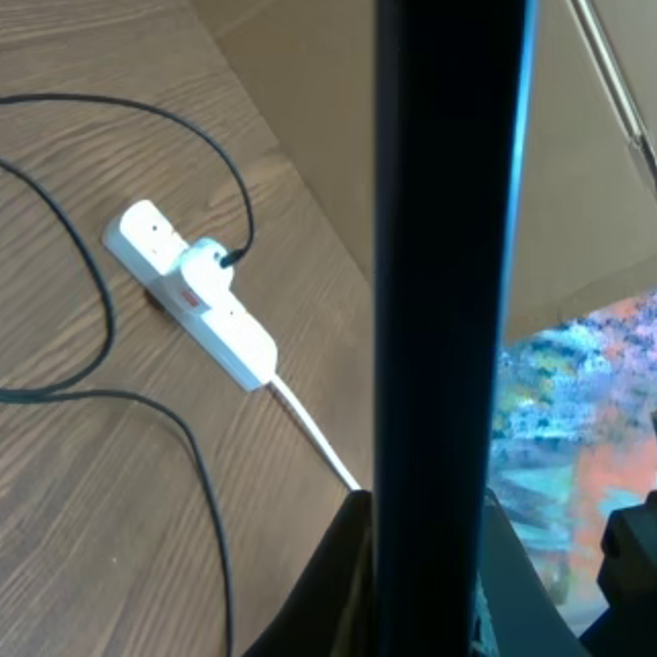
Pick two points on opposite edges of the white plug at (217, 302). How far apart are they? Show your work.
Actual size ~ 20.3 cm
Opposite edges: (127, 210), (276, 361)
Size in pixels = sqrt((276 - 127)**2 + (361 - 210)**2) = 212 px
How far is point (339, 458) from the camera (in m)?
0.749
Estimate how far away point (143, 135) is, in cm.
66.5
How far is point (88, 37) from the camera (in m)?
0.648
